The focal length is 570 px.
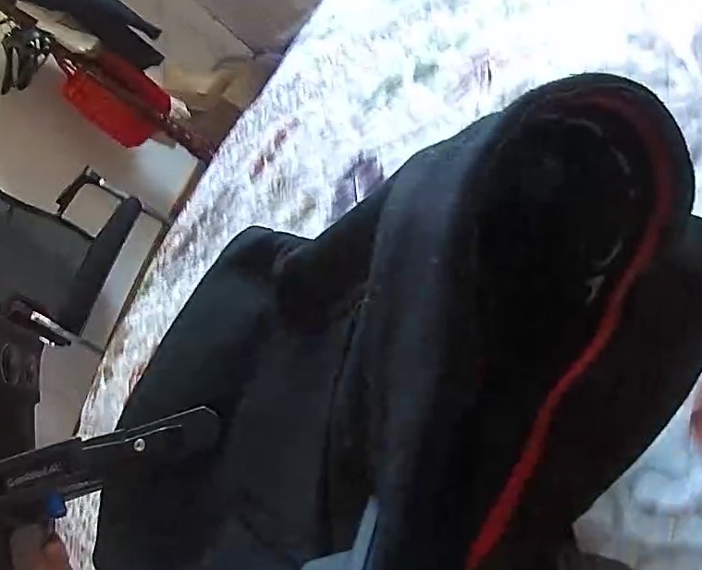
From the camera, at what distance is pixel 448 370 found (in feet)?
0.30

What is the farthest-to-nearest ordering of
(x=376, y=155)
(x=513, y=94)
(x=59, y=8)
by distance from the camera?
1. (x=59, y=8)
2. (x=376, y=155)
3. (x=513, y=94)

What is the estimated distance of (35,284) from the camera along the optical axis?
188.5cm

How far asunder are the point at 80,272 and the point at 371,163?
5.450ft

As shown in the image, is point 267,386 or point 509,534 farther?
point 267,386

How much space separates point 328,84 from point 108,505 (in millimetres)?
623

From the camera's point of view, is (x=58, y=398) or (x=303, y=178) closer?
(x=303, y=178)

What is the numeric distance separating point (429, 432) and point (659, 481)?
0.478ft

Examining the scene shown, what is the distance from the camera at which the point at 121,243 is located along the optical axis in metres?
1.85

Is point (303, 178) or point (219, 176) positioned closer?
point (303, 178)

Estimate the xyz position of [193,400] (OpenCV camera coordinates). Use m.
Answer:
(-0.080, 0.054, 0.272)

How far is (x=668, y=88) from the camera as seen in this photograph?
0.944 feet

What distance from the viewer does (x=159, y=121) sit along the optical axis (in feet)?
7.20

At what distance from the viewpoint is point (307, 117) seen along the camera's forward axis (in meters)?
0.72

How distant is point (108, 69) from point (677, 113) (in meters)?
2.20

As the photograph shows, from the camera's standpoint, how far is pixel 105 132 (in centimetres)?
214.6

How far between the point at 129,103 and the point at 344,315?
85.95 inches

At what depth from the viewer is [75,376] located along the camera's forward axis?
2201 mm

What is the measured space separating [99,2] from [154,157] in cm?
77.5

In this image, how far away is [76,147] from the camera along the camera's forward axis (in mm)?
2176

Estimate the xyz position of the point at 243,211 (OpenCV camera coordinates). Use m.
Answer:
(-0.131, -0.091, 0.676)

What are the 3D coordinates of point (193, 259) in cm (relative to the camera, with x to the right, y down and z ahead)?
(-20.6, -3.8, 72.3)

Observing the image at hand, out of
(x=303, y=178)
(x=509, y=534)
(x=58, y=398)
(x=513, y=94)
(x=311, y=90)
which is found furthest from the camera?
(x=58, y=398)
